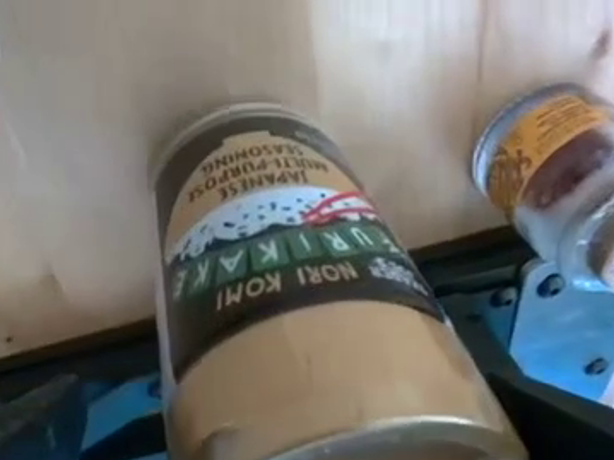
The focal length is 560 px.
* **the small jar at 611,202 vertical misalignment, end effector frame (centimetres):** up: 3
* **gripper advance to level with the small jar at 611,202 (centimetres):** 4
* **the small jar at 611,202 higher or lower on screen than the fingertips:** higher
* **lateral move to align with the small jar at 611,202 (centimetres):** right: 8
